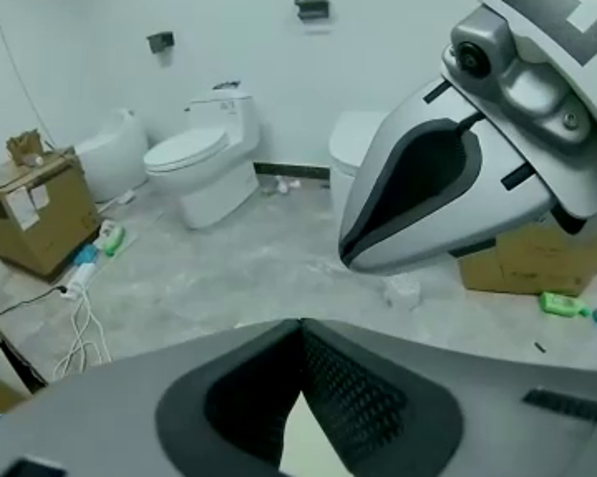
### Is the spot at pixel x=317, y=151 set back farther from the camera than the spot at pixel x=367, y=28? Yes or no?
Yes

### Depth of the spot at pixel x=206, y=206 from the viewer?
Roughly 1349mm

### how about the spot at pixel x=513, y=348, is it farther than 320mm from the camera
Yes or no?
Yes

